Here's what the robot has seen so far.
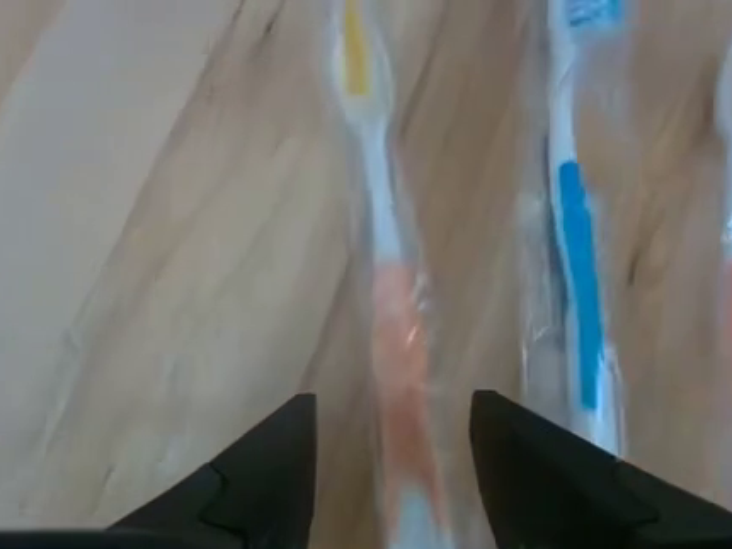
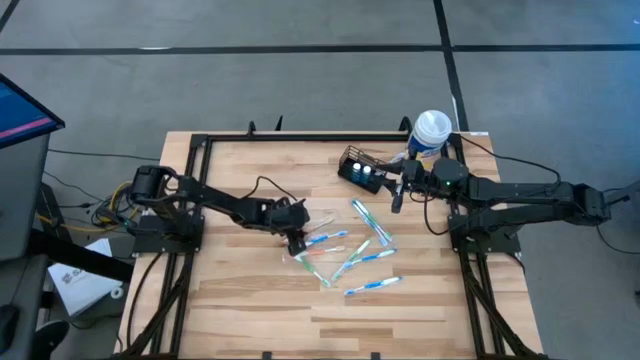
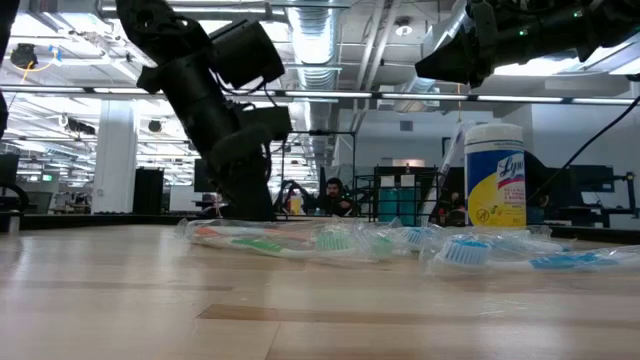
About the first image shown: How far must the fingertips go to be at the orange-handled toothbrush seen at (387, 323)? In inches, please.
1.0 inches
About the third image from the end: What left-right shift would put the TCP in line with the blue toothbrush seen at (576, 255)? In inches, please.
1.7 inches to the right
